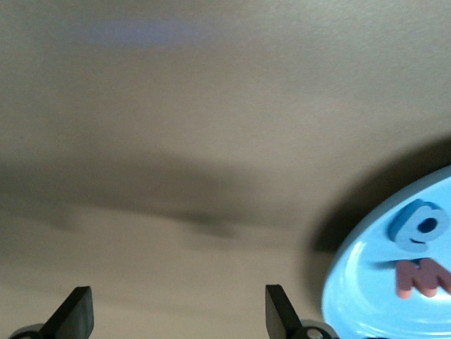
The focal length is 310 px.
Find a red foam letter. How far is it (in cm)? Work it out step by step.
Location: (431, 275)
Edges: (425, 258), (427, 296)
Apparent size = √((427 − 425)² + (296 − 258)²) = 38 px
Actual size ≈ 2.4 cm
Distance from the camera = focal length × actual size ÷ apparent size = 310 × 2.4 ÷ 38 = 19.6 cm
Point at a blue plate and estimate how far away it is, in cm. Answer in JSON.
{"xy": [379, 293], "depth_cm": 21.9}
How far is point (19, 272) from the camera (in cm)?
23.6
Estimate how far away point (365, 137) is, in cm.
16.4
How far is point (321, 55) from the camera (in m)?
0.144
